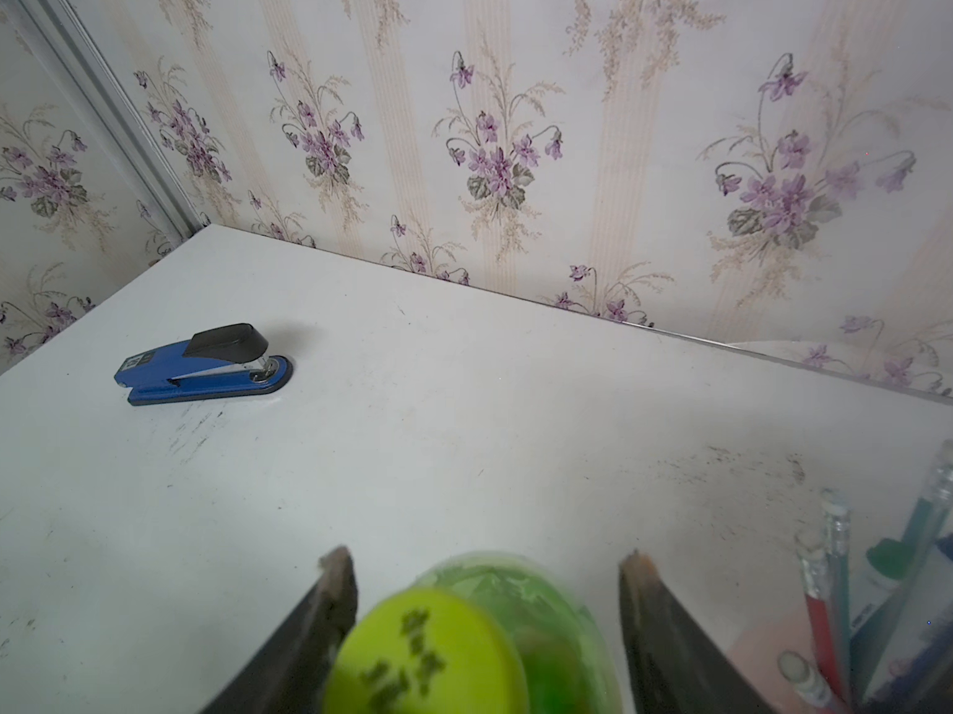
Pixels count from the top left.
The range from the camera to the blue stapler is 374 millimeters.
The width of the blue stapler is 61 millimeters.
